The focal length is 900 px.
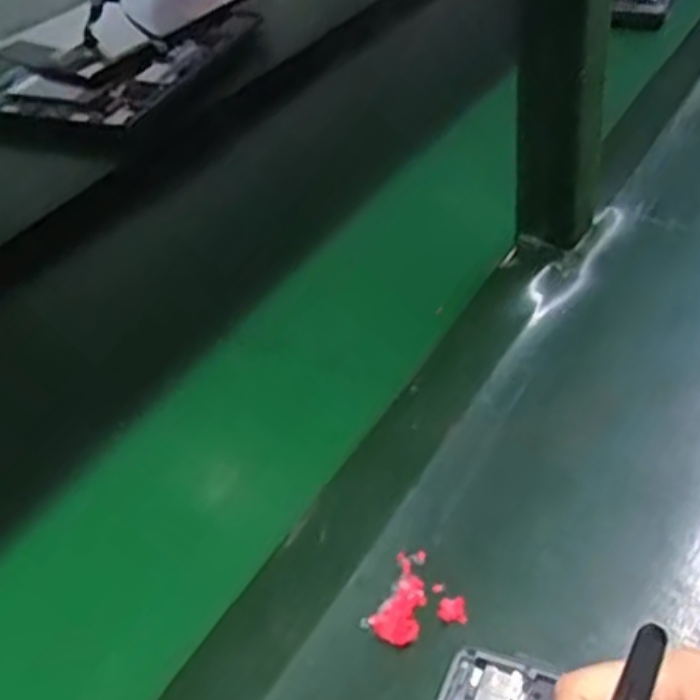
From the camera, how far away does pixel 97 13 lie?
3.085 feet

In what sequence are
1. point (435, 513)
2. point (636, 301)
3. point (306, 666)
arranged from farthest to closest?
point (636, 301) → point (435, 513) → point (306, 666)

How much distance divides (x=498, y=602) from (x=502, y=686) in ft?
0.21

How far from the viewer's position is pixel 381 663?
386mm

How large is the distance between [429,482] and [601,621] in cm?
11.6

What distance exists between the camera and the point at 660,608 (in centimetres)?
39.3

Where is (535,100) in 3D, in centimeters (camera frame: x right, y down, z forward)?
(11.7, -15.5, 56.0)

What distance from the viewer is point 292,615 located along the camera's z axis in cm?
40.8

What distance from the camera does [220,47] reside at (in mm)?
921

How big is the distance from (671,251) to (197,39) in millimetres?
543

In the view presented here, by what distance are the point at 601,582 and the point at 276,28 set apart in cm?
131.6

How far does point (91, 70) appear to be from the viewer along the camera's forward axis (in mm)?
917

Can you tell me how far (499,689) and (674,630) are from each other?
97 mm

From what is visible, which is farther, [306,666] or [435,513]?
[435,513]

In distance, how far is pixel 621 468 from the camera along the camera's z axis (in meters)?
0.46

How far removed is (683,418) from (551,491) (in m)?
0.10

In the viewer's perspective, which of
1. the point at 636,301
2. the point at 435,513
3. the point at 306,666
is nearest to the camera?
the point at 306,666

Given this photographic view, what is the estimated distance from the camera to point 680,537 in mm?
422

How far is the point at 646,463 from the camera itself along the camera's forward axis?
460 millimetres

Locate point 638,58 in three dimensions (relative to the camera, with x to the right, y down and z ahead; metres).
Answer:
(0.307, -0.310, 0.943)

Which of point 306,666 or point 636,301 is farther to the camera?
point 636,301

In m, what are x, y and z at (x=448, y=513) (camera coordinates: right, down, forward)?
(0.050, 0.082, 0.445)
